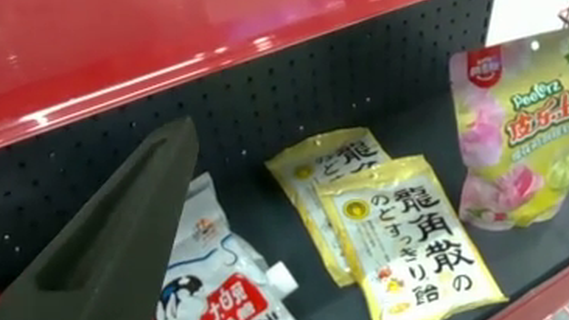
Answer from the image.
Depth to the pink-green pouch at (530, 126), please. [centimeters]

~45.6 centimeters

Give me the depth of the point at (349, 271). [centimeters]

~50.6 centimeters

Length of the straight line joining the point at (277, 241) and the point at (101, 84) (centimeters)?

~43.8 centimeters

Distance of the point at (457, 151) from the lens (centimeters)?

~60.5 centimeters

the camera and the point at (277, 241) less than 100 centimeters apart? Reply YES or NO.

YES

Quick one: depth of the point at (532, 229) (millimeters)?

~521 millimeters

